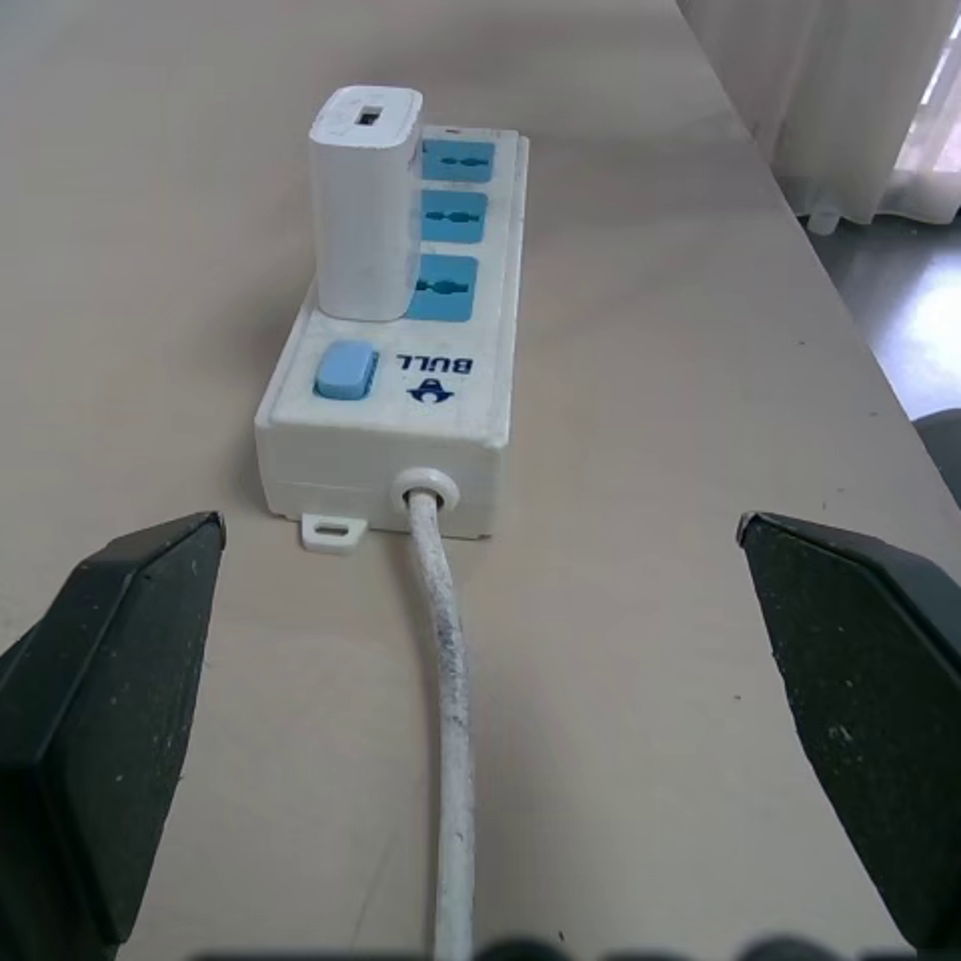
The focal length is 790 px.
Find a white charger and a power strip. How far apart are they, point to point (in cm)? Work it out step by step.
White charger: pixel (367, 131), depth ≈ 16.9 cm
Power strip: pixel (375, 411), depth ≈ 17.4 cm
Offset in the image plane ≈ 6.0 cm
Depth offset = 17.4 − 16.9 = 0.5 cm
Total distance = √(offset in the image plane² + depth offset²) = √(6.0² + 0.5²) = 6.0 cm
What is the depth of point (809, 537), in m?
0.086
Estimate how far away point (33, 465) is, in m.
0.206
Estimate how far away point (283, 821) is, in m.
0.144
